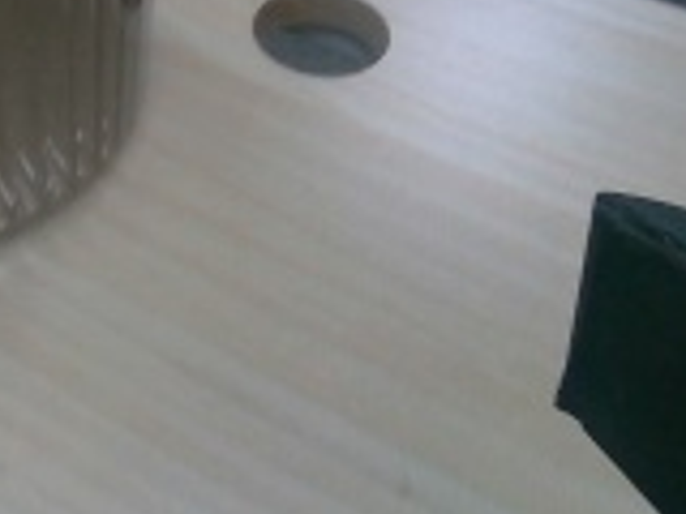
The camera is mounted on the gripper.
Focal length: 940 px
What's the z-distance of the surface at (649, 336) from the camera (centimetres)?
Somewhere near 9.3 centimetres.

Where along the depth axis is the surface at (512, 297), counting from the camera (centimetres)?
28.7 centimetres.

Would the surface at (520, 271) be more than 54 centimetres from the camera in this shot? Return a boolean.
False

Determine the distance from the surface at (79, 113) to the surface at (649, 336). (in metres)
Around 0.191 metres, point to point.

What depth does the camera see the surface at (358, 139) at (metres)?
Approximately 0.315 metres.

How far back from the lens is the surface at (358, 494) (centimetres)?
It's about 24.3 centimetres away.

